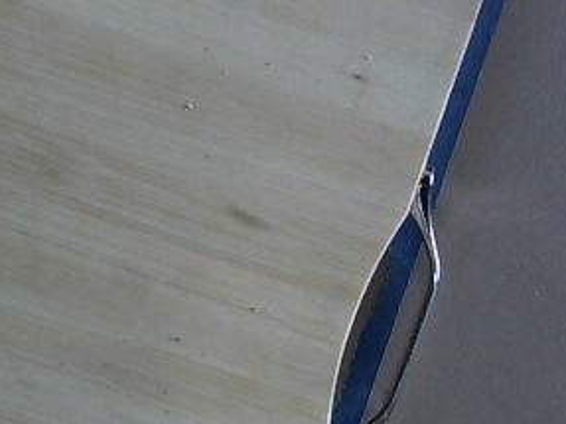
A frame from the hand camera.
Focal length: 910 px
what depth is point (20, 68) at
0.300 m
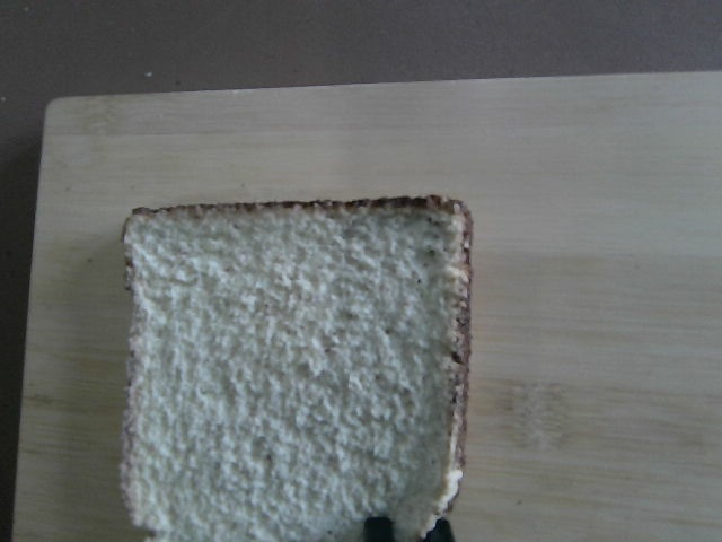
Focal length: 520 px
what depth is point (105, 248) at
0.187 m
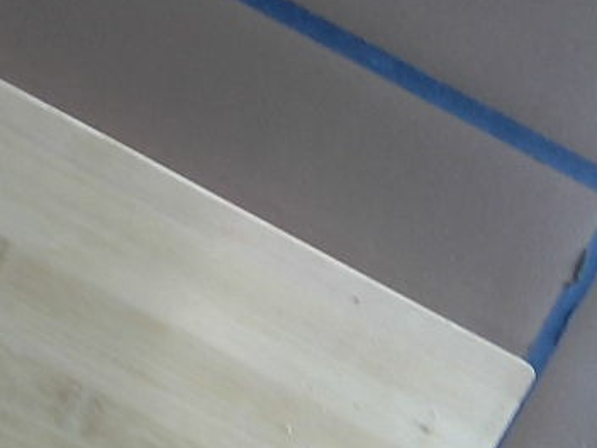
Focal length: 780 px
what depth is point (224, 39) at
0.323 m
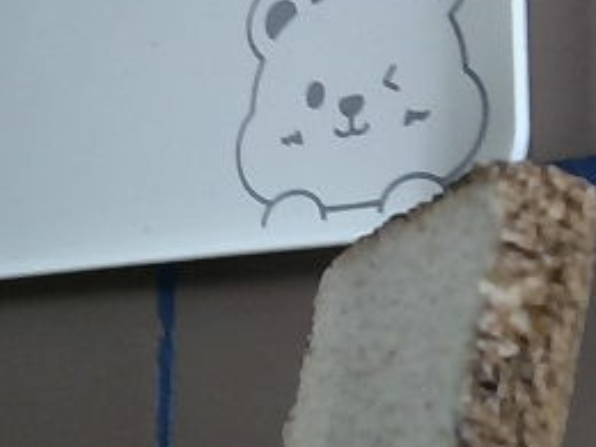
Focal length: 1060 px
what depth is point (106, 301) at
0.464 m
